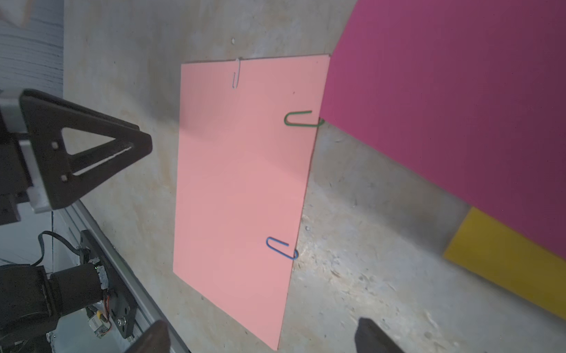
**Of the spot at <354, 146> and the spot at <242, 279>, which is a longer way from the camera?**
The spot at <242, 279>

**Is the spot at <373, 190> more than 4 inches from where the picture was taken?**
Yes

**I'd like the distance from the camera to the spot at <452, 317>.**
Roughly 4.9 inches

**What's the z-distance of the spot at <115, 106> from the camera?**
Roughly 12.1 inches

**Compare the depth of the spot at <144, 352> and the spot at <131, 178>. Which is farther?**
The spot at <131, 178>

